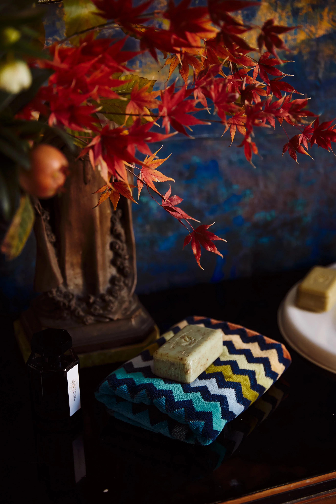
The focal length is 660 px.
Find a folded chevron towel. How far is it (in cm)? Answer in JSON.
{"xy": [200, 395], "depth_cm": 72.8}
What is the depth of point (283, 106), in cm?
65.1
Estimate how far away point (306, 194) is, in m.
1.153
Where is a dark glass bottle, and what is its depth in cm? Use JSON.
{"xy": [54, 379], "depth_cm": 73.5}
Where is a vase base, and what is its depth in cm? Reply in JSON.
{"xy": [94, 336], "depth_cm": 86.5}
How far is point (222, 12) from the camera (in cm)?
54.9
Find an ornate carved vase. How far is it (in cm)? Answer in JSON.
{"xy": [87, 270], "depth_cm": 85.7}
